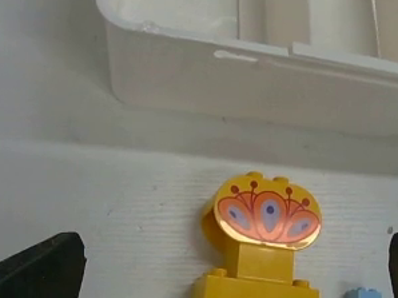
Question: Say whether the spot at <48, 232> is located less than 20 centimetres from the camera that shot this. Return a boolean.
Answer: false

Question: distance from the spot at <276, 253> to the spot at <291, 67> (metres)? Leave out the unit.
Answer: 0.097

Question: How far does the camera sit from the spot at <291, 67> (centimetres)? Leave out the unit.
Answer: 25.9

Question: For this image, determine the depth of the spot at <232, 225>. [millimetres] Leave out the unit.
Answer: 275

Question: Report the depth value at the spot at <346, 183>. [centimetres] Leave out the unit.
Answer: 33.4

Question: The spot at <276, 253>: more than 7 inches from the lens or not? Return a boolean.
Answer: true

